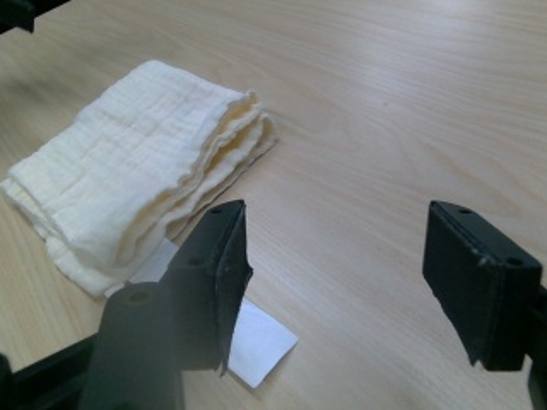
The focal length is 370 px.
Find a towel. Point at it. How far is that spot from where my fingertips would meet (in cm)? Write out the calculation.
Where the fingertips would meet: pixel (333, 226), depth ≈ 11.2 cm
Towel: pixel (154, 149), depth ≈ 23.6 cm
Forward = object depth − fingertip depth = 23.6 − 11.2 = 12.4 cm
Right of the fingertips ≈ -10.3 cm
Down from the fingertips ≈ -4.2 cm
Distance = √(forward² + right² + down²) = √(12.4² + (-10.3)² + (-4.2)²) = 16.7 cm
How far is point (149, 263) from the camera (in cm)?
19.7
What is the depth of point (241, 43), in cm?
34.2
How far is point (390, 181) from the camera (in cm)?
20.8
